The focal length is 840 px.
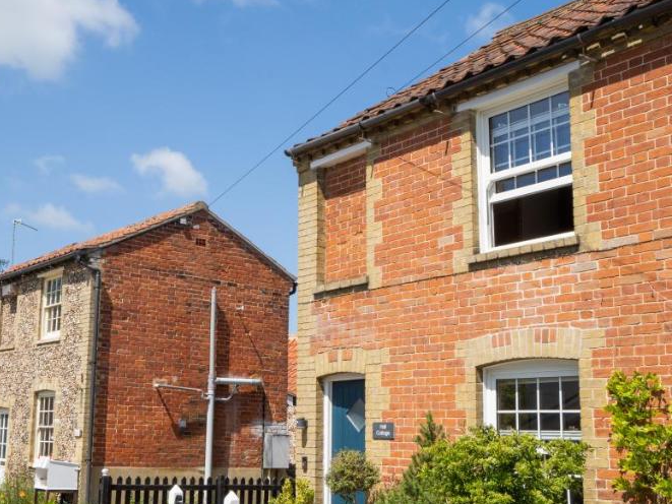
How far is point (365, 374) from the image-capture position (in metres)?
11.3

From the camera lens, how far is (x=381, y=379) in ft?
36.2

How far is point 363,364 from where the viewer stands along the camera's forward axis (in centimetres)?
1132

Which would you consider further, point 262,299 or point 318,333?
point 262,299

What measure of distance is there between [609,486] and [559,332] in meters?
1.59

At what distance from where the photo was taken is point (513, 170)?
33.6 feet

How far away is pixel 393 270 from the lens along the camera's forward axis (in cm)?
1113

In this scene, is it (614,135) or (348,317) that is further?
(348,317)

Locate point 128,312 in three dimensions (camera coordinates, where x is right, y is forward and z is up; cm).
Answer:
(-456, 1816, -133)

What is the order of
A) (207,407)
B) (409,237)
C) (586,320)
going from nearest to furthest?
1. (586,320)
2. (409,237)
3. (207,407)

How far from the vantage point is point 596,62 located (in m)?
9.49

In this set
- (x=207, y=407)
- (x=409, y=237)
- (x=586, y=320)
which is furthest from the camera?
(x=207, y=407)

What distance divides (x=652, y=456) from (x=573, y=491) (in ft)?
3.66

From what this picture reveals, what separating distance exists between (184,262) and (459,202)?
10.3 metres

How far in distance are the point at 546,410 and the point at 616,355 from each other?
1.09 meters

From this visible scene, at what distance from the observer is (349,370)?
454 inches

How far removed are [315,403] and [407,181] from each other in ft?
11.2

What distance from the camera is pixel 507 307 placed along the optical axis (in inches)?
381

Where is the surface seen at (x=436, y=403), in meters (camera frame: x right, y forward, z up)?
(1.17, 10.24, -1.80)

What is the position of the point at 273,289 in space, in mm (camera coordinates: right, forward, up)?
(-1561, 21024, -928)

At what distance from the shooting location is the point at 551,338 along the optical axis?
9.24 meters

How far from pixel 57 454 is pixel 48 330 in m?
3.14
